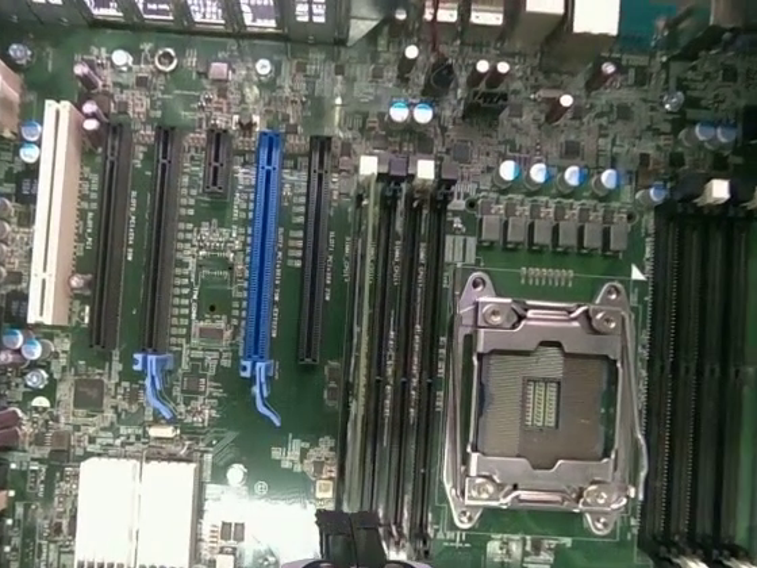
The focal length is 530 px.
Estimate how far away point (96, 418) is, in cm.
21.3
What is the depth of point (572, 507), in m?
0.211
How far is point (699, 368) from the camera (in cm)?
21.6
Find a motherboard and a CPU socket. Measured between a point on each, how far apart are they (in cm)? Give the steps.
Motherboard: pixel (388, 345), depth ~ 21.4 cm
CPU socket: pixel (542, 418), depth ~ 21.3 cm
Difference across the image ~ 6.9 cm
Depth difference = 21.4 - 21.3 = 0.1 cm
Straight-line distance = sqrt(difference across the image**2 + depth difference**2) = sqrt(6.9**2 + 0.1**2) = 6.9 cm
